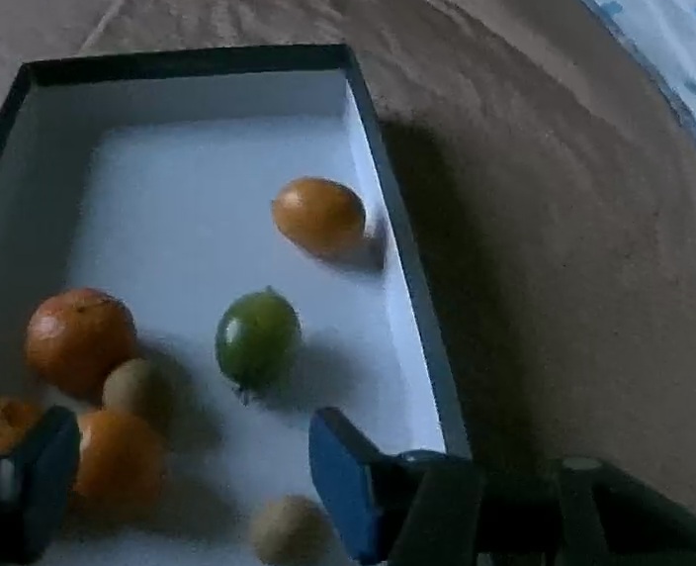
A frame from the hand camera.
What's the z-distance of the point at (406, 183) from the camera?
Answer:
Estimated at 355 mm.
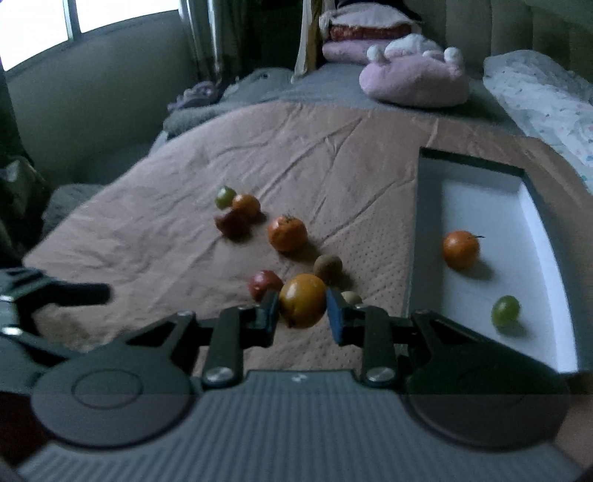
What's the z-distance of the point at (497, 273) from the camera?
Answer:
Estimated at 227 mm.
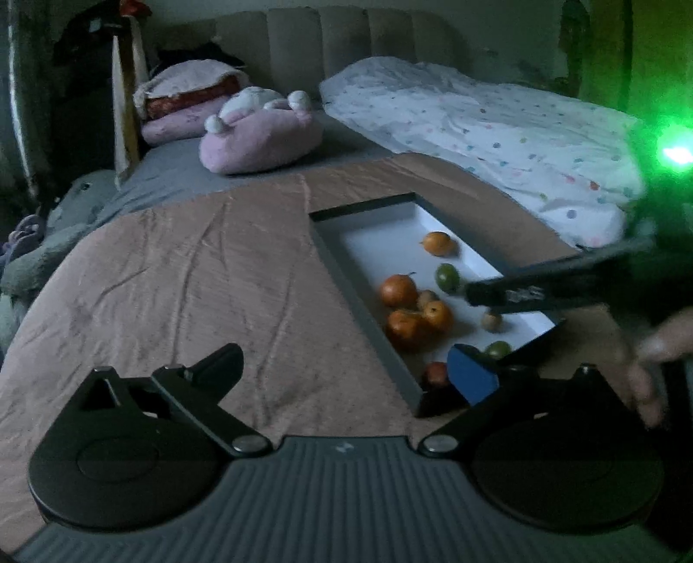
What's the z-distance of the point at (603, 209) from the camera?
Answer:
Estimated at 392 mm.
